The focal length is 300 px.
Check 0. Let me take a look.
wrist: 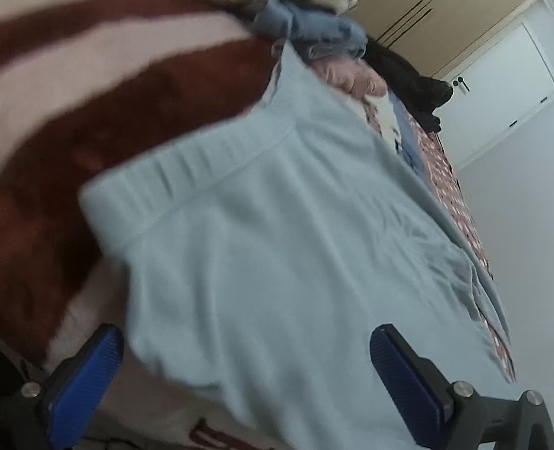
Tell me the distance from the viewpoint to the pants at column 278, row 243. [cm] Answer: 15.0
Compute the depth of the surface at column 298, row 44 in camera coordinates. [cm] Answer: 35.5
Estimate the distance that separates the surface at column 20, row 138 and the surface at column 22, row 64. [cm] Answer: 6.0
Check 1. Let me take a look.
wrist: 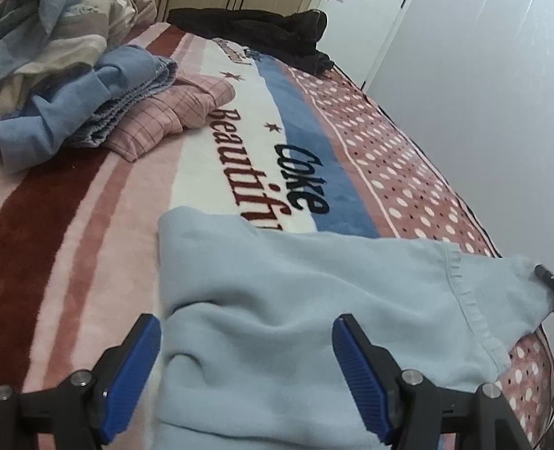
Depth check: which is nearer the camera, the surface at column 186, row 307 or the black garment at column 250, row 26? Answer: surface at column 186, row 307
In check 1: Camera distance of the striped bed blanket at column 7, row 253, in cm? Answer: 14.5
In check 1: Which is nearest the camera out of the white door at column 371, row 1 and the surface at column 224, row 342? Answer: surface at column 224, row 342
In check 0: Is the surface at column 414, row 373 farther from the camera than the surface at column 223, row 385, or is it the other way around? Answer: surface at column 223, row 385
